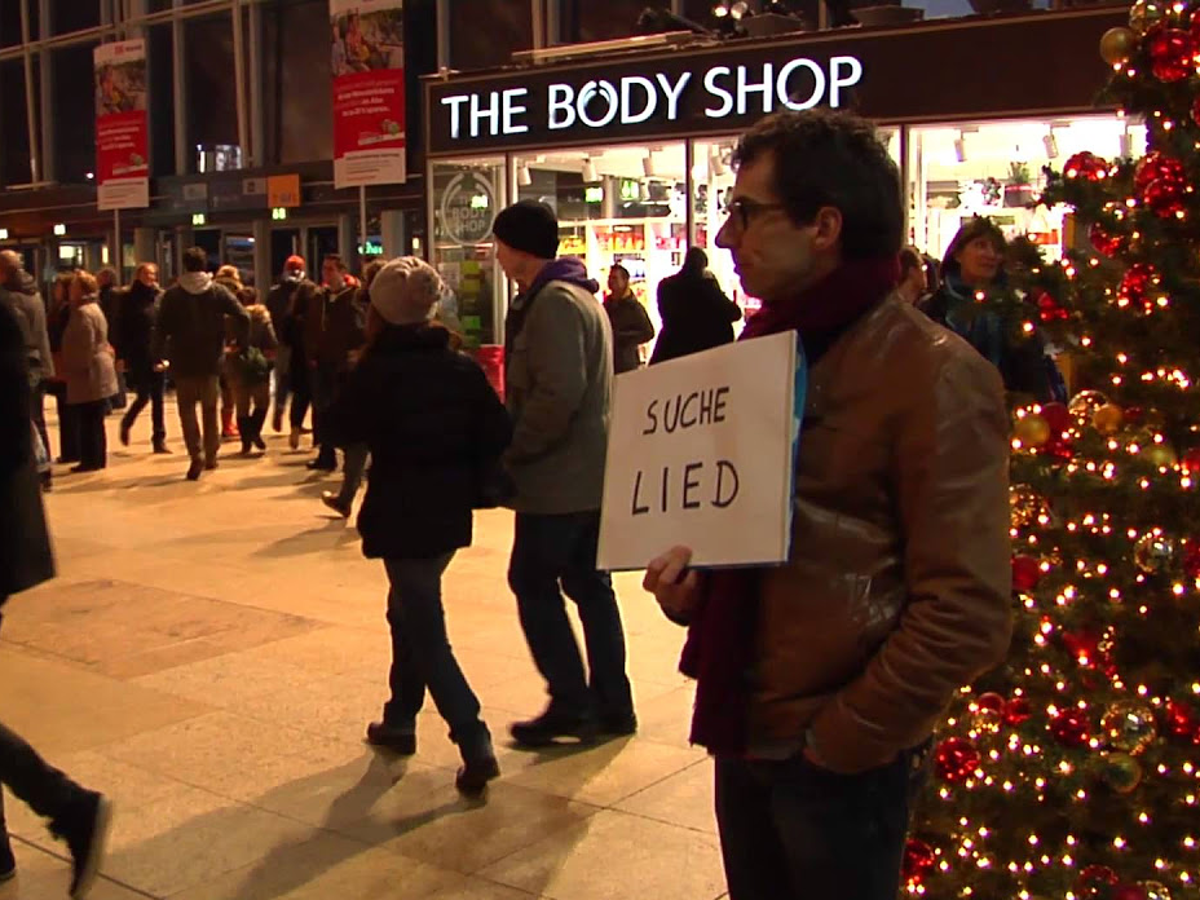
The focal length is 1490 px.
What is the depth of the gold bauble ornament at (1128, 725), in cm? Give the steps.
Endpoints: (1101, 728), (1156, 728)
True size ≈ 10.9 cm
Apparent size = 1156 - 1101 = 55 px
Depth = focal length · true size / apparent size = 1490 · 10.9 / 55 = 295.3 cm
